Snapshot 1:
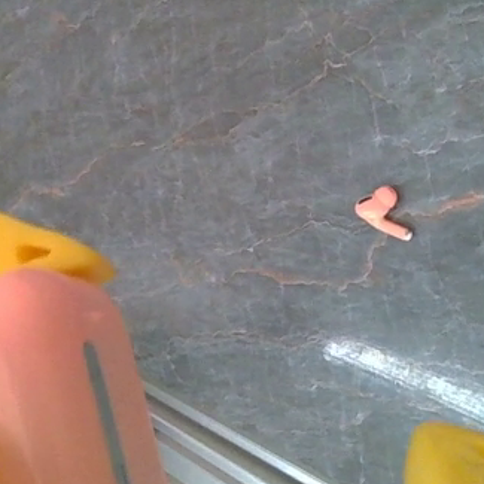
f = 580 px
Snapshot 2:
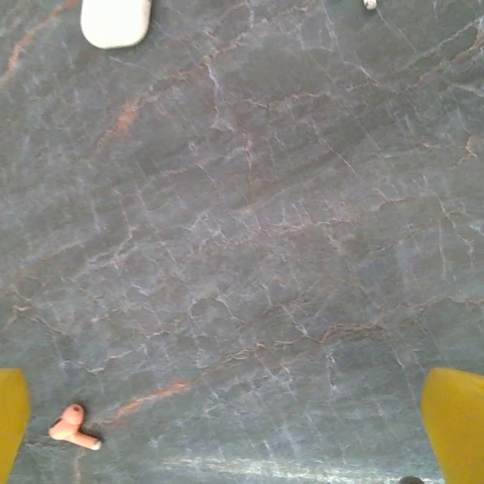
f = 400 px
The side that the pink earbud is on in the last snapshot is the left.
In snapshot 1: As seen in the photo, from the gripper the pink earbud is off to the right.
